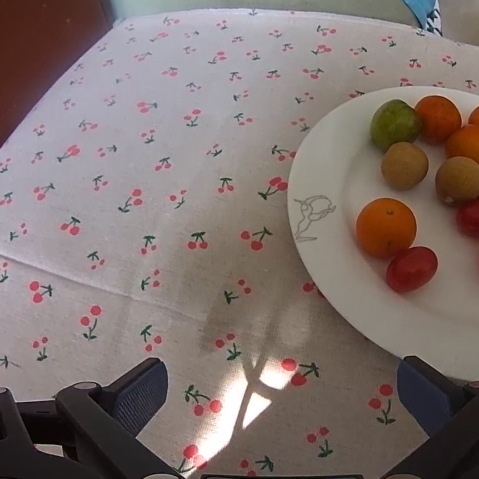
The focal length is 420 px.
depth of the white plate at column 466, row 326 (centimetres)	18
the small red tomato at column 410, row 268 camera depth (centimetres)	19
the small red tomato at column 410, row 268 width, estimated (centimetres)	2
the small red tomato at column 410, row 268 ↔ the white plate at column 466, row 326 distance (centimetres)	4
